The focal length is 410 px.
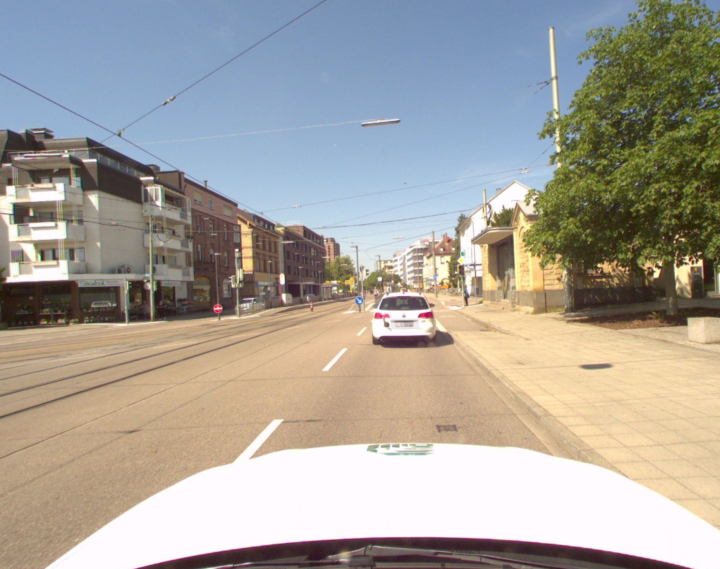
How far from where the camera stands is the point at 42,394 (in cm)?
761

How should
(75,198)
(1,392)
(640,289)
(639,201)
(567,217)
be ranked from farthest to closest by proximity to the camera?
(75,198) > (640,289) > (567,217) > (639,201) > (1,392)

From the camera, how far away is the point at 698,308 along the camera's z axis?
14224mm

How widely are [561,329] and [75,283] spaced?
35.0m

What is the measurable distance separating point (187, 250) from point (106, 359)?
107ft

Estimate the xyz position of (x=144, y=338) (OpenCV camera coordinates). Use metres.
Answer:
(-8.84, 2.25, 17.89)

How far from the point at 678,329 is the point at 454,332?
6033 millimetres

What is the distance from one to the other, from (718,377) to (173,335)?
18.7m

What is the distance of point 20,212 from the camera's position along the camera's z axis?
32883mm

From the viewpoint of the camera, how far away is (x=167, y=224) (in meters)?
42.3

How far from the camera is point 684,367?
596 cm

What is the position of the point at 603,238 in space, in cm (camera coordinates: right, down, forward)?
(741, -137, 1179)

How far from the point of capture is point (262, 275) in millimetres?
68574

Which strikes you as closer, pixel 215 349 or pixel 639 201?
pixel 639 201

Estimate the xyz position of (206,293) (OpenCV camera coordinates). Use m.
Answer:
(-17.11, 1.02, 48.21)

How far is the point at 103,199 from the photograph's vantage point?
33.9 meters

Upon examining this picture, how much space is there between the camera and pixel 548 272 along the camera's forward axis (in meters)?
17.9

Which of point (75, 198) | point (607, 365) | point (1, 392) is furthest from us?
point (75, 198)

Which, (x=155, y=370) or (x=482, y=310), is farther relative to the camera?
(x=482, y=310)

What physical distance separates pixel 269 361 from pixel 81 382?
11.7 ft

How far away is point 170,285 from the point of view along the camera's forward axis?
3908 centimetres

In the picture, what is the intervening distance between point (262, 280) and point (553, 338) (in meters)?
61.7

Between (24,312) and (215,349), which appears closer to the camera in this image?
(215,349)
